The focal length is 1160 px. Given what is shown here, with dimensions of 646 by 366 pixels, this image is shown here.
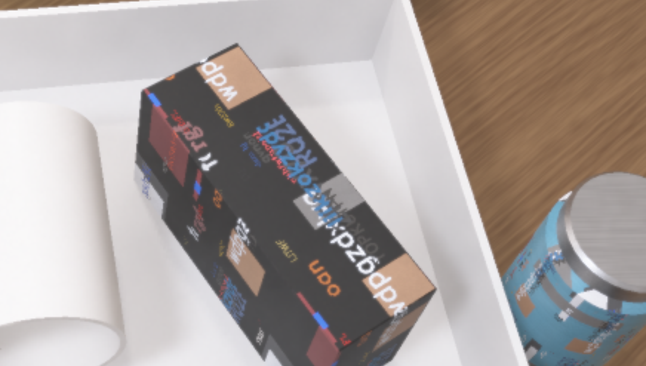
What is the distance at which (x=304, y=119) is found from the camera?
714 mm

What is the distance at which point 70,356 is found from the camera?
577mm

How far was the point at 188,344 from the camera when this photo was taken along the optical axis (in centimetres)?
62.8

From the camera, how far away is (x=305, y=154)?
58.9cm

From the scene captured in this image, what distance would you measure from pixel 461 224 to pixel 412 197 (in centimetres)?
7.4

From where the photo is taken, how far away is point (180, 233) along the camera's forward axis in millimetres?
646

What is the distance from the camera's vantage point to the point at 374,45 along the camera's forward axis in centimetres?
73.1

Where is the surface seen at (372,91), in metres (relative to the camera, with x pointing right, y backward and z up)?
(0.031, -0.733, 0.058)

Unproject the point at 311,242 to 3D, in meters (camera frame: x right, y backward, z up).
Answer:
(-0.005, -0.565, -0.029)

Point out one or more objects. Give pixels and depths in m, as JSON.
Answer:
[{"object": "jar", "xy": [597, 276], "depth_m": 0.538}]

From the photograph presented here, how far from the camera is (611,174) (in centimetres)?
56.5

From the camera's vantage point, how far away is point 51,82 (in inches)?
27.07
